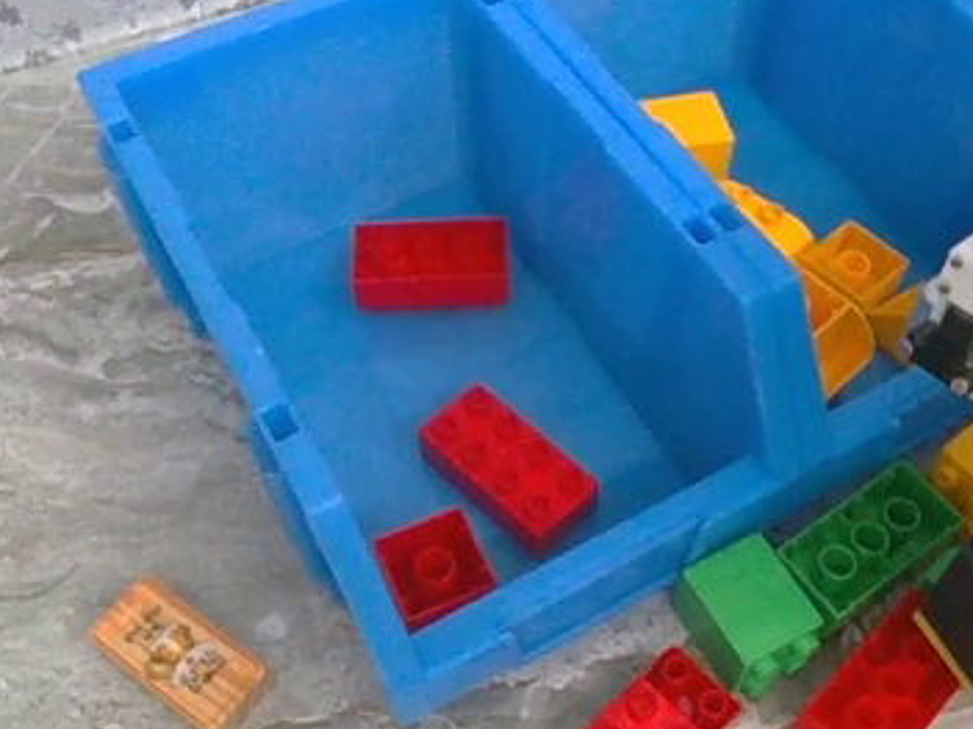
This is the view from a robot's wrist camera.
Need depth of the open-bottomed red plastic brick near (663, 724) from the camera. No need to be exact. 353 millimeters from the camera.
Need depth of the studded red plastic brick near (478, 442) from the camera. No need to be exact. 401 millimeters from the camera.
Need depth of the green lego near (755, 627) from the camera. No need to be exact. 357 millimeters from the camera.
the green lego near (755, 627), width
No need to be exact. It's about 40 millimeters across.
